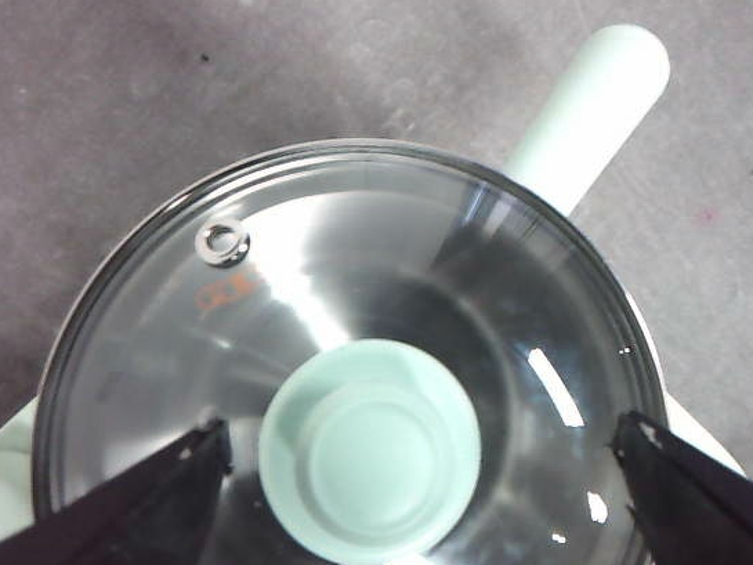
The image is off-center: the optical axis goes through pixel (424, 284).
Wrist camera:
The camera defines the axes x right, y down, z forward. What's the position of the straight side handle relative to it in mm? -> [52, -53, 202]
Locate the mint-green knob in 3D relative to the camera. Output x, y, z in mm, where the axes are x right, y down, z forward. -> [-10, 32, 116]
